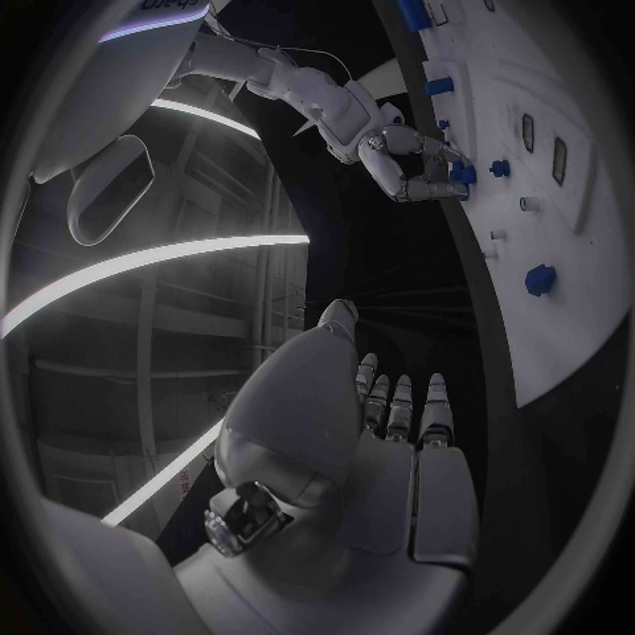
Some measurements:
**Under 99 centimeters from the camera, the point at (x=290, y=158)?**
No.

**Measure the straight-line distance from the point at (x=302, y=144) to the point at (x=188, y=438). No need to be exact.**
288 centimeters.

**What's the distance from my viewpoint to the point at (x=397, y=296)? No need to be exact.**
97 centimeters.

